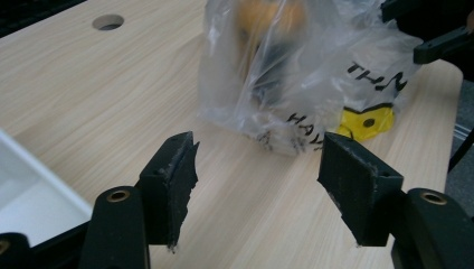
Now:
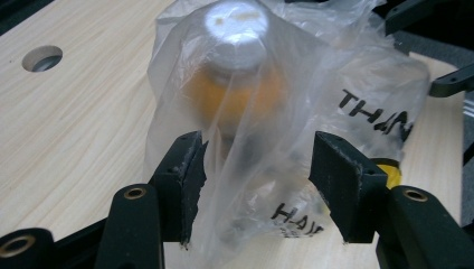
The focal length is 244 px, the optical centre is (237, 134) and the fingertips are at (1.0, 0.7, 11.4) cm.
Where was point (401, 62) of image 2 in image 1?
[402, 39]
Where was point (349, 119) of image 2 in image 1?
[355, 82]
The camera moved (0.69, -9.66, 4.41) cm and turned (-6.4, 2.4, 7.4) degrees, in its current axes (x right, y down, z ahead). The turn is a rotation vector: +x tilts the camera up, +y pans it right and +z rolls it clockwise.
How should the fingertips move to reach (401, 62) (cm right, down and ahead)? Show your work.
Match in image 1: (402, 39)
Lens distortion: small
Corrected for the turn = (402, 39) rotated by (6.4, -2.4, -7.4) degrees = (381, -12)
Disparity in y = -12 − 62 = -74 px
Pixels from centre = -12 − 134 = -146 px
Depth = (focal length × move down − pixels from centre × move ahead) / disparity = (244 × (-9.66) − (-146) × 4.41) / (-74) = (-2357.04 − (-643.86)) / (-74) = -1713.18 / (-74) = 23.2 cm
Right of the camera ≈ 15.9 cm
Down from the camera ≈ -7.0 cm
From the fingertips = (right, down, depth) − fingertips = (15.9, -7.0, 23.2) − (1.0, 0.7, 11.4) = (14.9, -7.7, 11.8) cm
Is that point where the fingertips would close? no
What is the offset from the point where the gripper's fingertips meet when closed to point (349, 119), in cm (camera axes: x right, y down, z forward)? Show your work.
Match in image 1: (355, 82)
Lens distortion: small
Corrected for the turn = (355, 82) rotated by (6.4, -2.4, -7.4) degrees = (337, 39)
Disparity in y = 39 − 119 = -80 px
Pixels from centre = 39 − 134 = -95 px
Depth = (focal length × move down − pixels from centre × move ahead) / disparity = (244 × (-9.66) − (-95) × 4.41) / (-80) = (-2357.04 − (-418.95)) / (-80) = -1938.09 / (-80) = 24.2 cm
Right of the camera = (x − centre x) × depth / focal length = (349 − 237) × 24.2 / 244 = 11.1 cm
Down from the camera = (y − centre y) × depth / focal length = (119 − 134) × 24.2 / 244 = -1.5 cm
From the fingertips = (right, down, depth) − fingertips = (11.1, -1.5, 24.2) − (1.0, 0.7, 11.4) = (10.1, -2.2, 12.8) cm
Is that point where the fingertips would close? no
